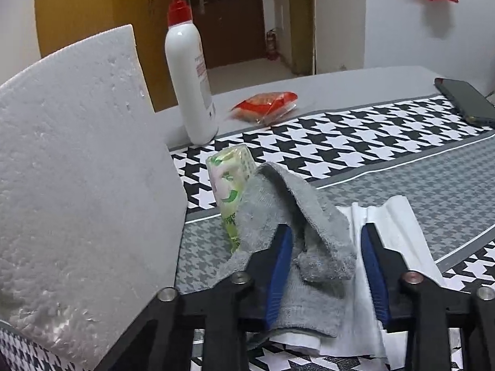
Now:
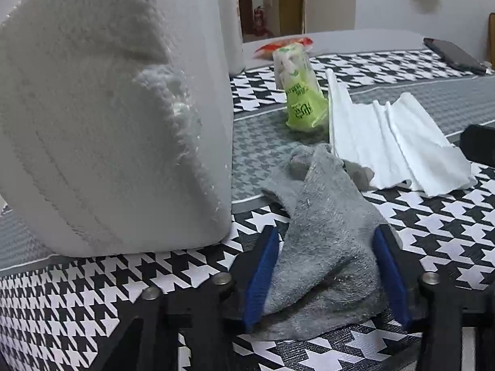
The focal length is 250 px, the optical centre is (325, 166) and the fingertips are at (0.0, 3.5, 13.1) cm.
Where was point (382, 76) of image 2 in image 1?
[376, 149]
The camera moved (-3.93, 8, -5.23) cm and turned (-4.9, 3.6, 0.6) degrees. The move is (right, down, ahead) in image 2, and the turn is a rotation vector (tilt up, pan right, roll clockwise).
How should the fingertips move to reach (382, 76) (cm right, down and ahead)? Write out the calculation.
Same point in image 1: (376, 149)
Lens distortion: too large to triangulate
Estimated depth ~ 31.7 cm
Right of the camera ~ 7.7 cm
Down from the camera ~ -12.1 cm
From the fingertips = (right, down, depth) - fingertips = (7.7, -12.1, 31.7) - (0.0, 3.5, 13.1) = (7.7, -15.6, 18.6) cm
Between the fingers? no
